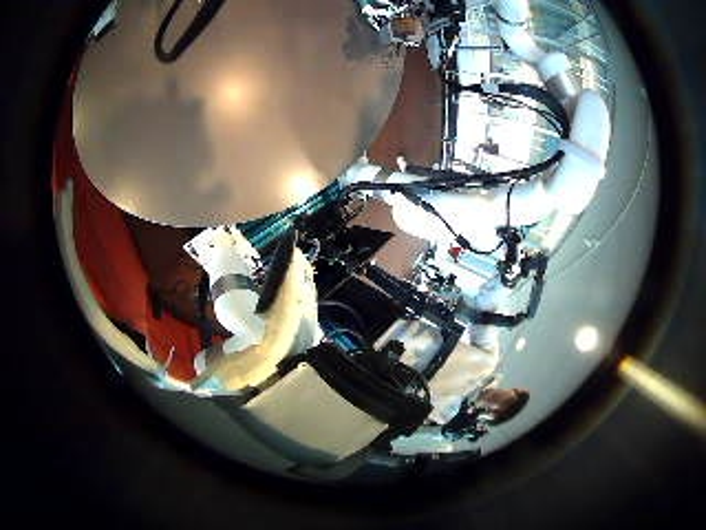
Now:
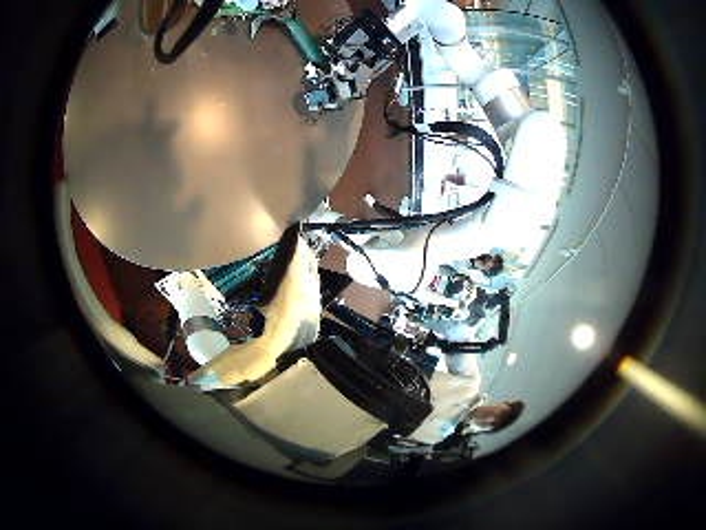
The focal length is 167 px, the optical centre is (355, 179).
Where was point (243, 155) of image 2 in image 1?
[284, 99]
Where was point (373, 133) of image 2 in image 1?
[410, 93]
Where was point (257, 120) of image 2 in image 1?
[297, 62]
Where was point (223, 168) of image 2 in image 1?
[263, 113]
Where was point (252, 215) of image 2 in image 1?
[293, 163]
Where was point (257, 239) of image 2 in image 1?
[297, 190]
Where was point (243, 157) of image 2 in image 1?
[284, 101]
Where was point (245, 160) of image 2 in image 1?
[286, 103]
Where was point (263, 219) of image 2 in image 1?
[305, 169]
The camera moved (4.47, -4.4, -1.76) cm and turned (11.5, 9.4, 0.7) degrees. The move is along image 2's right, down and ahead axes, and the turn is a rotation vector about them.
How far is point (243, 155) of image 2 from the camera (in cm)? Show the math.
Same point in image 1: (284, 99)
Lens distortion: too large to triangulate
Depth by eye ≈ 29.4 cm
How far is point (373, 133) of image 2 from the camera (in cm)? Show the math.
Same point in image 1: (410, 93)
Lens distortion: too large to triangulate
Depth by eye ≈ 207.6 cm
